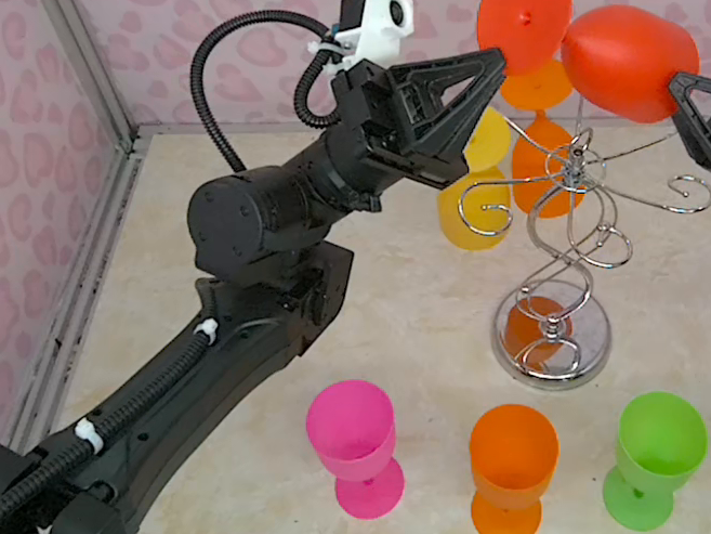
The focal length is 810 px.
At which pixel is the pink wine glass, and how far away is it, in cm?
(351, 425), 79.2 cm
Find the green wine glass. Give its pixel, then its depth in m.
(663, 443), 0.807 m
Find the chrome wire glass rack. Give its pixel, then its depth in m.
(552, 333), 0.984 m
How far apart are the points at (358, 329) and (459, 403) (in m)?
0.158
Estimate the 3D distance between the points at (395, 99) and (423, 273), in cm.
54.9
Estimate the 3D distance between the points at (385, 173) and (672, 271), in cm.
62.1
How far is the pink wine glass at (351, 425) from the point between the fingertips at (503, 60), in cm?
43.4
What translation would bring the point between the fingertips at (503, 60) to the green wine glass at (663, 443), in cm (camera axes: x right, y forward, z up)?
17.2, 28.2, -33.5
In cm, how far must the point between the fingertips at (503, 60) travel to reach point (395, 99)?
7.6
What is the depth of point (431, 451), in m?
0.913
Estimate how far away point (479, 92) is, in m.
0.521
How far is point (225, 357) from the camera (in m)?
0.520
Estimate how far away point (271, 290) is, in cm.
57.0
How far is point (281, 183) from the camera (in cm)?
52.5
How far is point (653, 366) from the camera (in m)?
0.976
